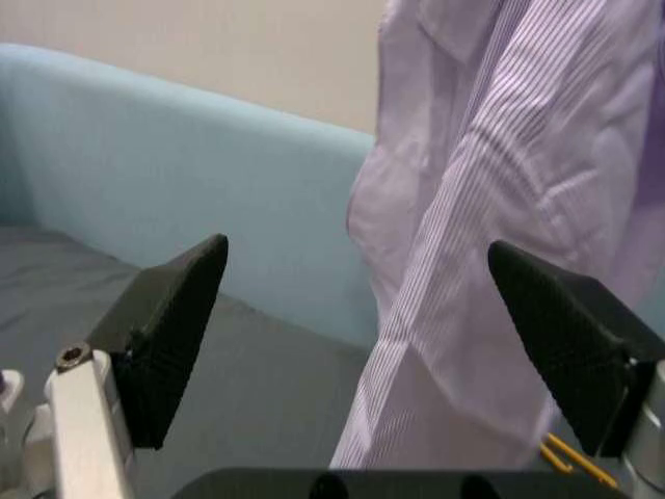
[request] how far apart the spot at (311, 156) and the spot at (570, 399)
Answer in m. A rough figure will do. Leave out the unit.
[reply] 0.44
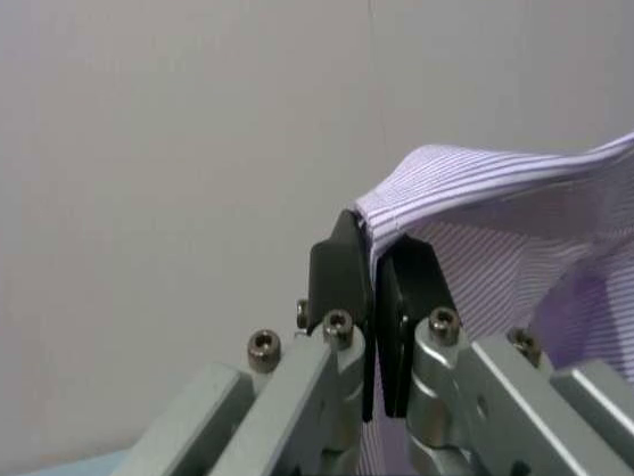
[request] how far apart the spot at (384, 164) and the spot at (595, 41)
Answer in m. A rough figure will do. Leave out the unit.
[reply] 0.34
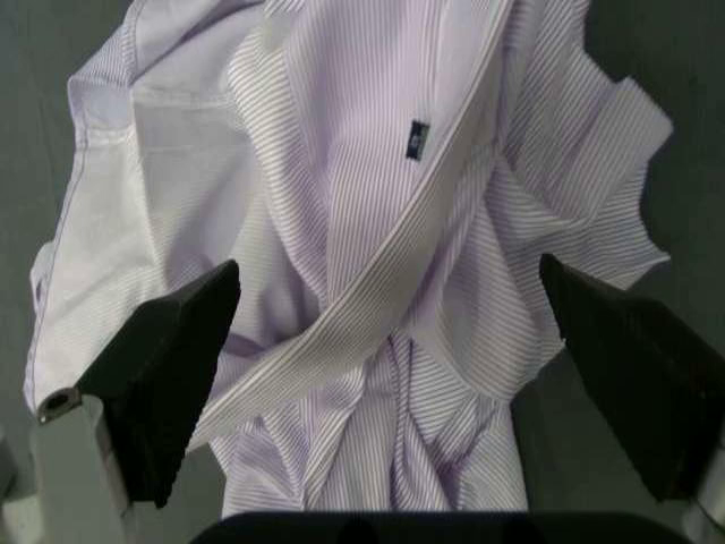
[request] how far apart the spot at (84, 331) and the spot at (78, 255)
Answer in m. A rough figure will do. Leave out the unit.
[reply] 0.05
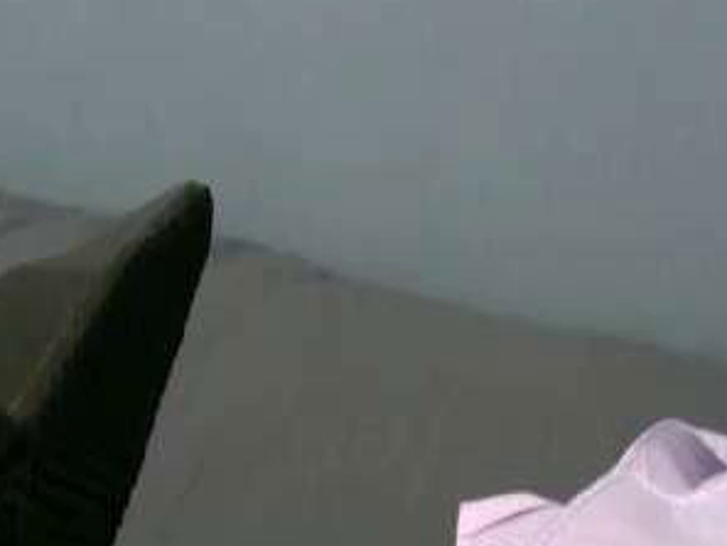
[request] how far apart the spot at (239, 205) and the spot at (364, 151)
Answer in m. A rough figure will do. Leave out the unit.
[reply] 0.16
